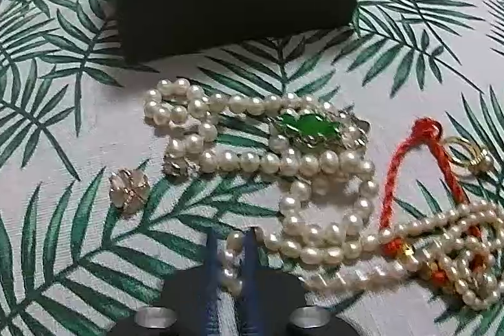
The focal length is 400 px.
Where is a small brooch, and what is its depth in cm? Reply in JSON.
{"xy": [128, 188], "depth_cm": 13.5}
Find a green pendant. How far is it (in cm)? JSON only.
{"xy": [306, 127], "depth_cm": 14.9}
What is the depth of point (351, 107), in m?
0.175
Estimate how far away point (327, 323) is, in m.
0.077
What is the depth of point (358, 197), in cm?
14.1
